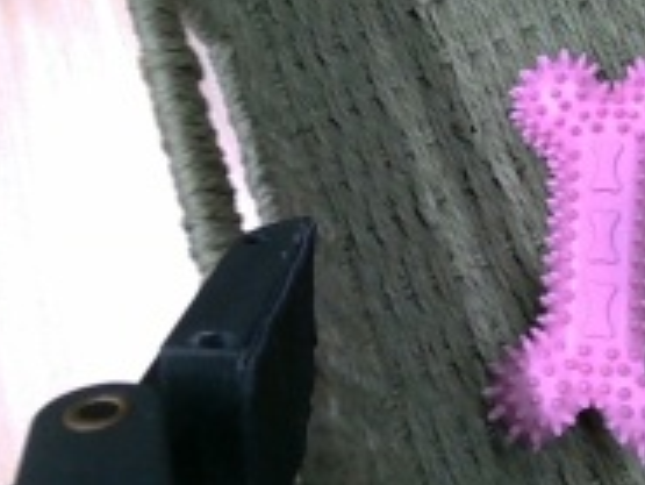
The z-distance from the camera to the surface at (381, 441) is 22 centimetres.
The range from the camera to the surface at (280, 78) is 28 centimetres.
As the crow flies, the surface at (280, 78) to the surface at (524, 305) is 12 centimetres.
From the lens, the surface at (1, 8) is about 34 centimetres away.
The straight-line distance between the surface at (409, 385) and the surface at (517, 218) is 6 centimetres.
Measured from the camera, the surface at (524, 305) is 23 centimetres away.
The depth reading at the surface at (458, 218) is 25 centimetres.
